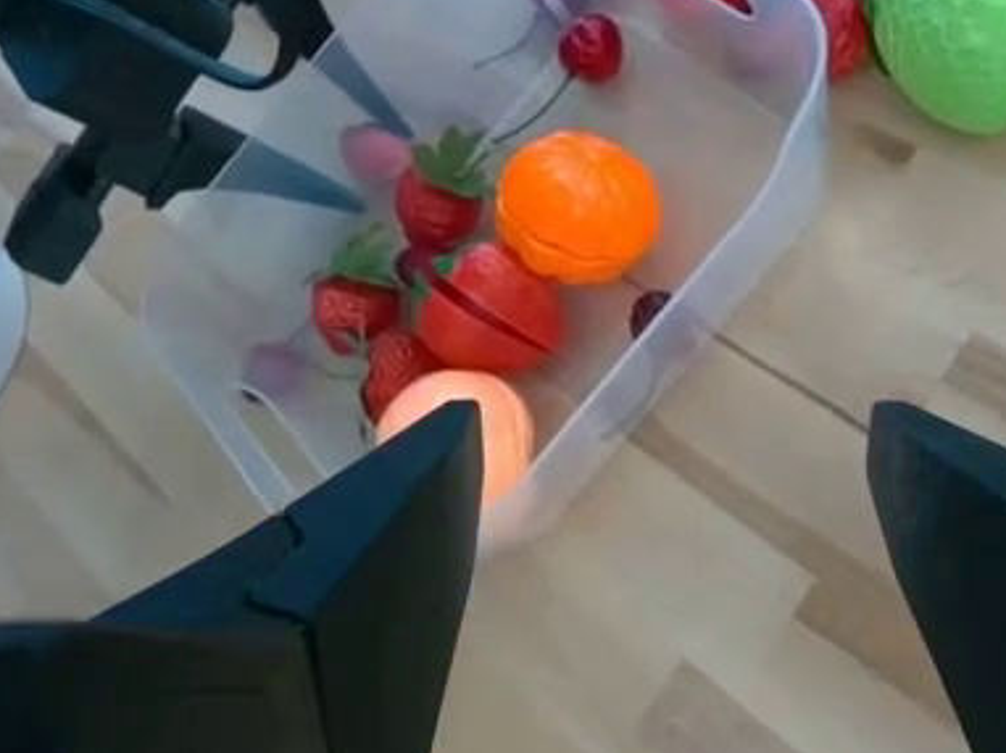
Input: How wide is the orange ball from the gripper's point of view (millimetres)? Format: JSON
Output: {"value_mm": 52}
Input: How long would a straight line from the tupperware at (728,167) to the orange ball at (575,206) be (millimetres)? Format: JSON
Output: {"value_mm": 65}
